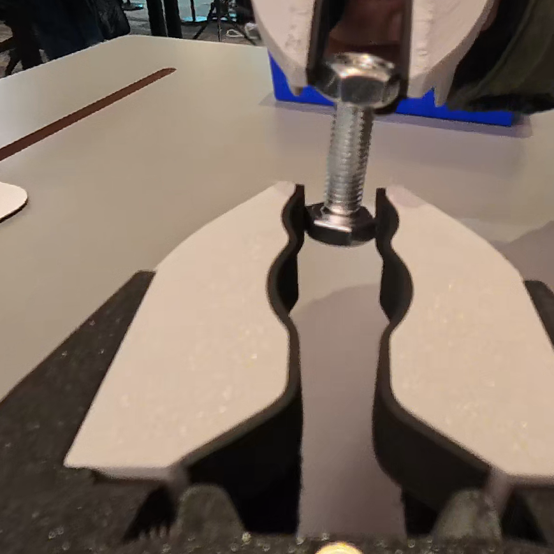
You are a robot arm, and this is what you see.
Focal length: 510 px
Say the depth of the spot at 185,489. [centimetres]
Approximately 6.7 centimetres.
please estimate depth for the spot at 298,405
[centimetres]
Approximately 7.8 centimetres.
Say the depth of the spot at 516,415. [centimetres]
Approximately 6.8 centimetres.
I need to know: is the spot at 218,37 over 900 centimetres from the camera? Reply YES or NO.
NO.
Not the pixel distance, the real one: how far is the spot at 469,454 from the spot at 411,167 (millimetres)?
Approximately 402 millimetres.
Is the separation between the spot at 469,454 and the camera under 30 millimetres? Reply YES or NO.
NO.
